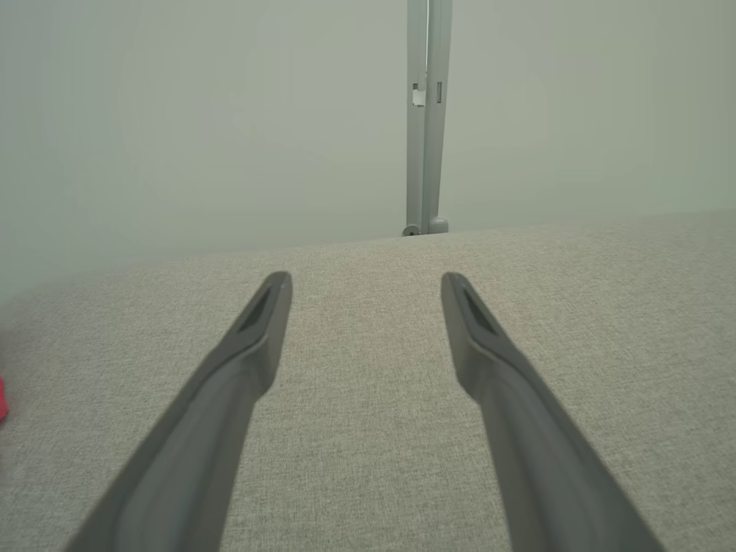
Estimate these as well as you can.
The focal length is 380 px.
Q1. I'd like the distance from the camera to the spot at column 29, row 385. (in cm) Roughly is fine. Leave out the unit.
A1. 27

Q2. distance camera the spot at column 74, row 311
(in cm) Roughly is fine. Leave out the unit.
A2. 35

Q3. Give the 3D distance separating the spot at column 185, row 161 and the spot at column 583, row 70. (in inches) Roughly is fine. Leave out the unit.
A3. 28

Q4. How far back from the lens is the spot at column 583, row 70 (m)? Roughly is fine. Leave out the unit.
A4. 0.64

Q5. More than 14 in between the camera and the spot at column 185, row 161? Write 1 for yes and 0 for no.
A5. 1

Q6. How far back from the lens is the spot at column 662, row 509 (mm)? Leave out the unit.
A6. 186

